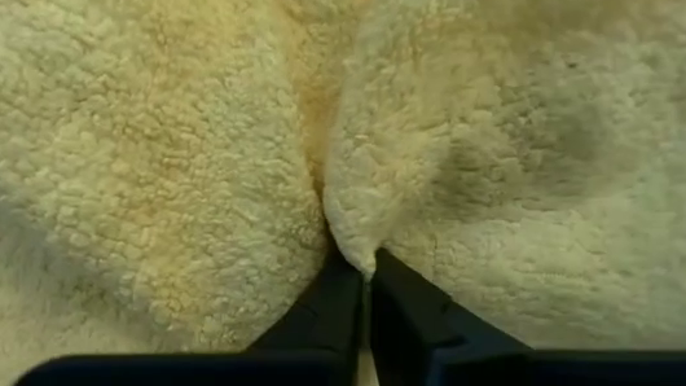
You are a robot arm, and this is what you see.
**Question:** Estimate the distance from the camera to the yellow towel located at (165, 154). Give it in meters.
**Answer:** 0.088

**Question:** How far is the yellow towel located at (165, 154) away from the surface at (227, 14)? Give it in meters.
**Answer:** 0.033

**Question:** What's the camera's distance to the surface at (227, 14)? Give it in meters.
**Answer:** 0.089

